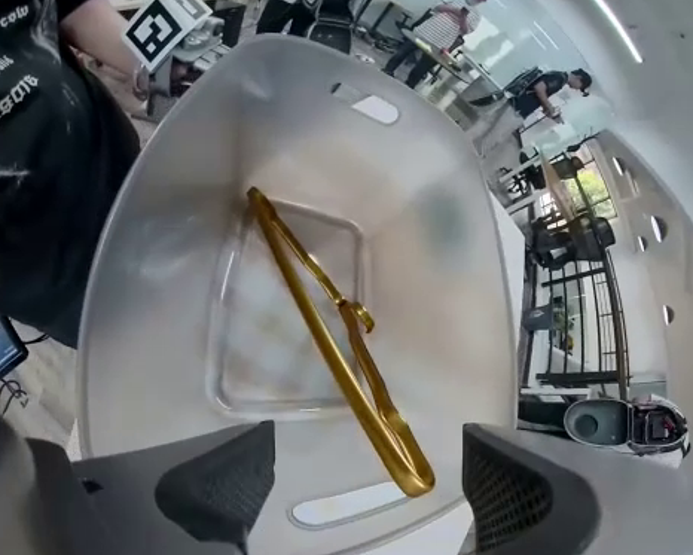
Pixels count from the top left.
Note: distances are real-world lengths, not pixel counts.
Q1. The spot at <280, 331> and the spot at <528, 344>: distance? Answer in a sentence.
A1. The vector from the spot at <280, 331> to the spot at <528, 344> has a length of 316.4 centimeters.

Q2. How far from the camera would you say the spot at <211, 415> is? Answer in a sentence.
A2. From the lens, the spot at <211, 415> is about 25.4 centimeters away.

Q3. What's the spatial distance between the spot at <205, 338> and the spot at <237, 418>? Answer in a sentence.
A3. The segment joining the spot at <205, 338> and the spot at <237, 418> has a length of 12.1 centimeters.

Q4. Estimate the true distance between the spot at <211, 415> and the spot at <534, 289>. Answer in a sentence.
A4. Taking depth into account, the spot at <211, 415> and the spot at <534, 289> are 359.1 centimeters apart.

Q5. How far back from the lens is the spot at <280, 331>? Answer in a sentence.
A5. The distance between the camera and the spot at <280, 331> comes out to 32.6 centimeters.

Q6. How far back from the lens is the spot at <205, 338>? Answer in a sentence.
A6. From the lens, the spot at <205, 338> is about 28.3 centimeters away.

